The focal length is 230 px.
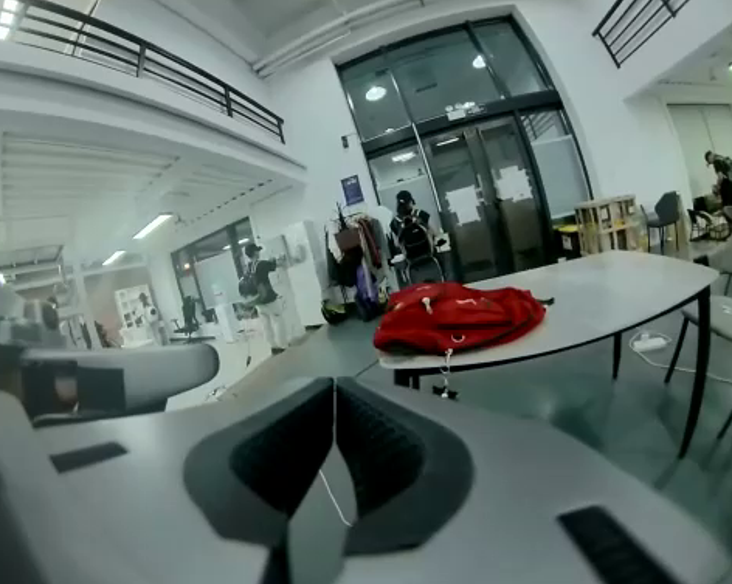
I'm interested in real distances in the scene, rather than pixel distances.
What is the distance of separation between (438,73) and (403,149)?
5.014 feet

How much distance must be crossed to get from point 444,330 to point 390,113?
407.0 centimetres

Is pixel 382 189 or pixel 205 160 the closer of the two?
pixel 205 160

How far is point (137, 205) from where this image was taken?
7.183 ft

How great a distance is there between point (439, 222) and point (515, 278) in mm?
2834

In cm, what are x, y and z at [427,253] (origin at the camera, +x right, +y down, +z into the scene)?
(62.2, -38.2, 233.1)

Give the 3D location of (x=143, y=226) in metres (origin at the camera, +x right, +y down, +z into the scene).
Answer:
(-3.428, -0.932, 2.588)

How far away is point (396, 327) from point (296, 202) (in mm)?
3639

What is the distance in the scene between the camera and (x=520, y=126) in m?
2.833

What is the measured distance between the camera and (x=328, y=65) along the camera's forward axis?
2.933 meters

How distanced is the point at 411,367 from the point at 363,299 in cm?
262.9

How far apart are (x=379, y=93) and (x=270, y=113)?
190.6cm

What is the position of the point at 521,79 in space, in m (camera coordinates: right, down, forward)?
(2.726, -3.346, 2.624)

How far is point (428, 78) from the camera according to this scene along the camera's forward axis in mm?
2974

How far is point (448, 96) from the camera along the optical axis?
3.003 m

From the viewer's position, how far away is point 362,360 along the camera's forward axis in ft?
7.336

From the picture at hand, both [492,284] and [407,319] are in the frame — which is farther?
[492,284]

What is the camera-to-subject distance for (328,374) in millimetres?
2175

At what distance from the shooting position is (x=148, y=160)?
65.41 inches

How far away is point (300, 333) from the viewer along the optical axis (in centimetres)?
364.0

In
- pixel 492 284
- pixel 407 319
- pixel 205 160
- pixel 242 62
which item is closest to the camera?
pixel 407 319

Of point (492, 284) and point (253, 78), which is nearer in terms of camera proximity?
point (492, 284)

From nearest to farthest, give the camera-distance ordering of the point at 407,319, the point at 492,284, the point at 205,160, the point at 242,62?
the point at 407,319
the point at 492,284
the point at 205,160
the point at 242,62
